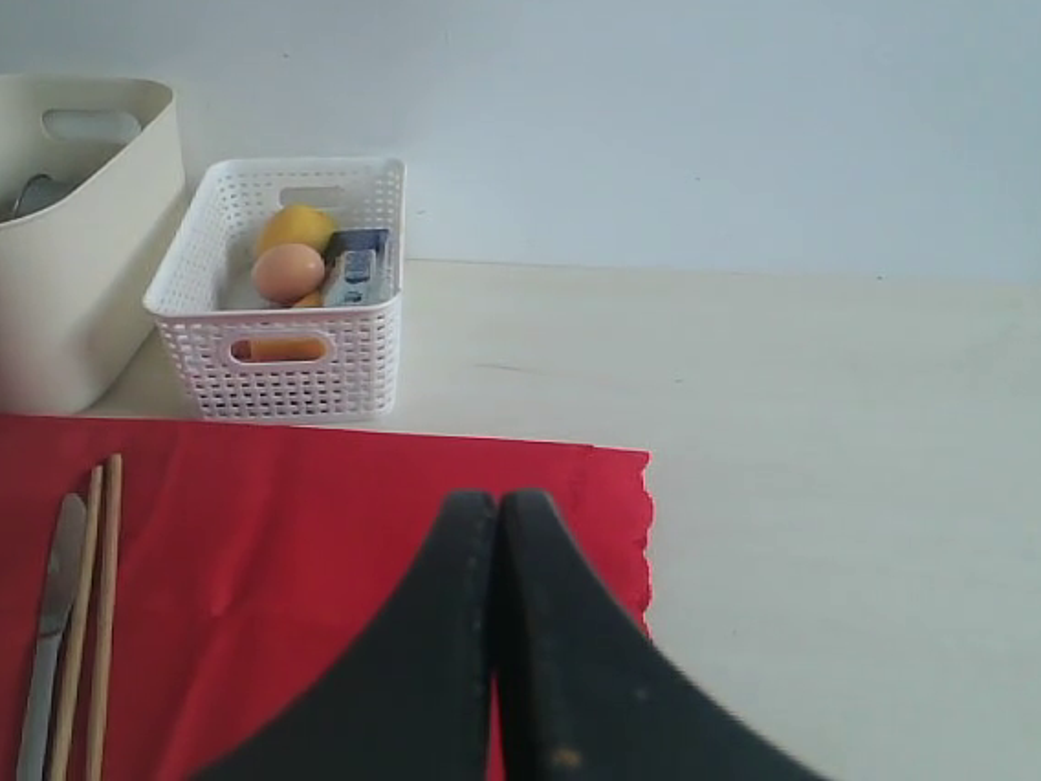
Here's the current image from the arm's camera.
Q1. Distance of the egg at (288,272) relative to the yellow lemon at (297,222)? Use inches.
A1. 2.2

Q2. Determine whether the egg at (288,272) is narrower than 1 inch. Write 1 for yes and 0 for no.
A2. 0

